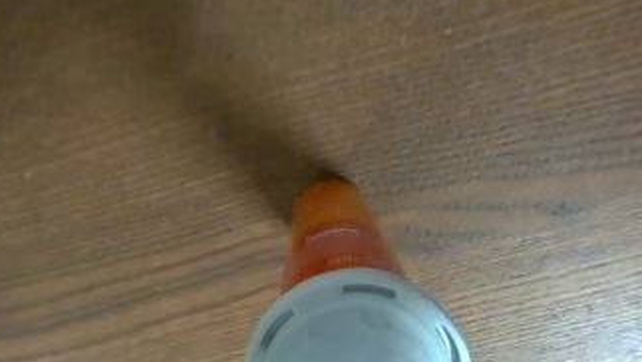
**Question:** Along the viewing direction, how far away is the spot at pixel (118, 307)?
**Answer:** about 9.2 inches

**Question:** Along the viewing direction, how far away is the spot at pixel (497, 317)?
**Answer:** about 9.3 inches

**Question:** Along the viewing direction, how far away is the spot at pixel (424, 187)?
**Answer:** about 9.1 inches

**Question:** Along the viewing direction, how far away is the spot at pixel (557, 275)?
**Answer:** about 9.3 inches

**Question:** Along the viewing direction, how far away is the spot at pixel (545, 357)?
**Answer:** about 9.4 inches

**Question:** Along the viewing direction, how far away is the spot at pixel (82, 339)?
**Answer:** about 9.3 inches

